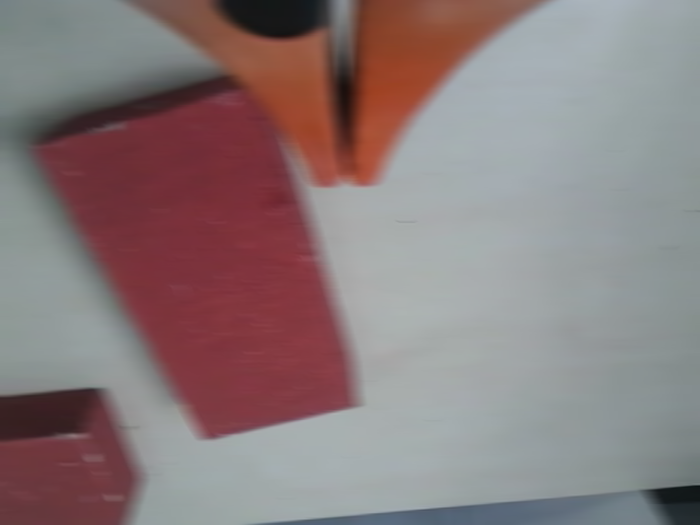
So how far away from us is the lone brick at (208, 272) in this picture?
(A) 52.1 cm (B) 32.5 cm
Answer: B
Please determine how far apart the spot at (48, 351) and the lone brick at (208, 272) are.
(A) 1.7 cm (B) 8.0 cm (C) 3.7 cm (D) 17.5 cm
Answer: D
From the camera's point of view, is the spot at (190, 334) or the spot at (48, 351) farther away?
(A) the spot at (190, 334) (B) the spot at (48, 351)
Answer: B
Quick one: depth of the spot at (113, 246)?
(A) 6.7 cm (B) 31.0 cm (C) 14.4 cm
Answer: B
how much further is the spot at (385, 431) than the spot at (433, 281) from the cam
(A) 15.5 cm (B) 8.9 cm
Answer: B
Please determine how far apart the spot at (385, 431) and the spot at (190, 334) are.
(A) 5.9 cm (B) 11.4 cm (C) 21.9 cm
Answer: C
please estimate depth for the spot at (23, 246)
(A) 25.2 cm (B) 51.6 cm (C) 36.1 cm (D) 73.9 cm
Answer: C
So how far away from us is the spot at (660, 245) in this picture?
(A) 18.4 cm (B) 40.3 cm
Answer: B
